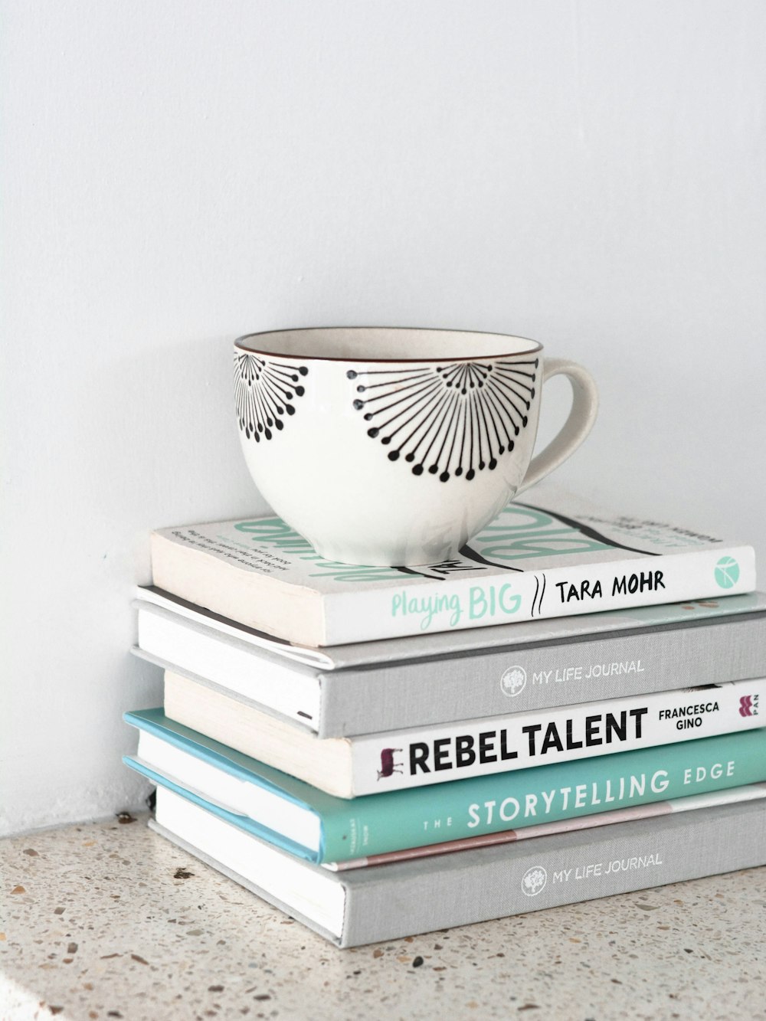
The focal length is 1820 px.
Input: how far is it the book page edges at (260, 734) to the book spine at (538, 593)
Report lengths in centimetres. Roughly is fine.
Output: 12 centimeters.
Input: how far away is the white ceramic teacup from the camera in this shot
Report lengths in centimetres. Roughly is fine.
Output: 67 centimeters.
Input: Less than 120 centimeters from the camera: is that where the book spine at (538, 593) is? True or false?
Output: True.
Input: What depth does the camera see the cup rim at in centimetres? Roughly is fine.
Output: 75 centimeters.
